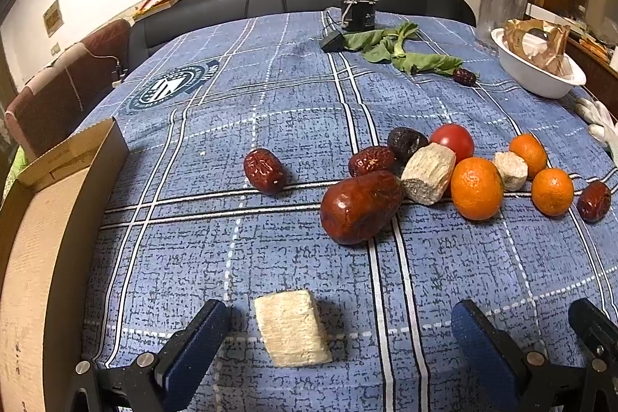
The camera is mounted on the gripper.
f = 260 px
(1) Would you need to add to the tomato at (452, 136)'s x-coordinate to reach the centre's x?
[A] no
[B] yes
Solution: A
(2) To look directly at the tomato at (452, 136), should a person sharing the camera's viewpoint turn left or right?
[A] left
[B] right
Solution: B
